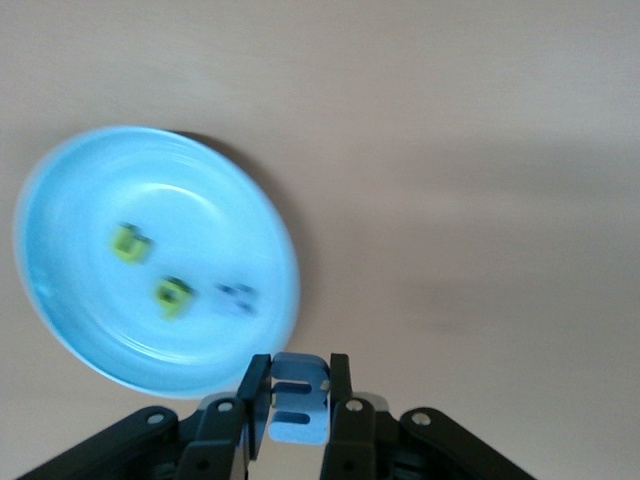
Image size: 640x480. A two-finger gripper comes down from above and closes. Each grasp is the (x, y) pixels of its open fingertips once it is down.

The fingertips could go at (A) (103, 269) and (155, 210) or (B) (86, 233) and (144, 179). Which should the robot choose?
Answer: A

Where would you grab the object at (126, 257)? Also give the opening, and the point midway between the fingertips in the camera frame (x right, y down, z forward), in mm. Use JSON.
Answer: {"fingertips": [[105, 221], [155, 265]], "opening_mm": 47, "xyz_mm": [-141, 0, 282]}

